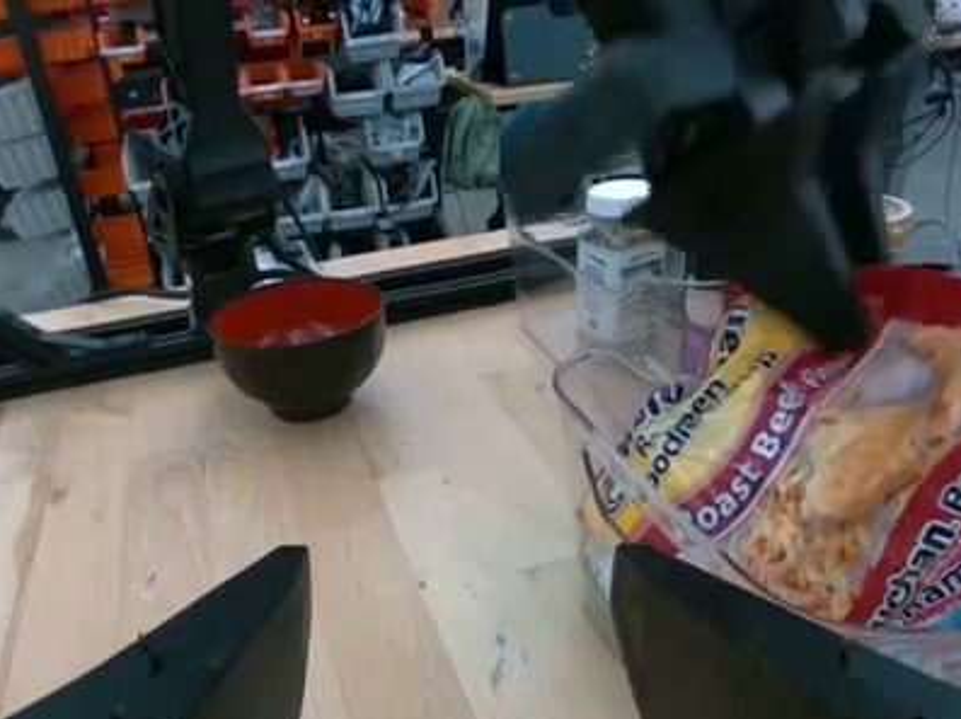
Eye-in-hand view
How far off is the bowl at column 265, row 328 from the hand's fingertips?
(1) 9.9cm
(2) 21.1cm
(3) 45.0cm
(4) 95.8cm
(3) 45.0cm
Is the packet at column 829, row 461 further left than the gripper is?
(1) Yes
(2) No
(2) No
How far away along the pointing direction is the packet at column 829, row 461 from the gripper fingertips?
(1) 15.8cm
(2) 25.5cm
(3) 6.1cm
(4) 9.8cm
(4) 9.8cm
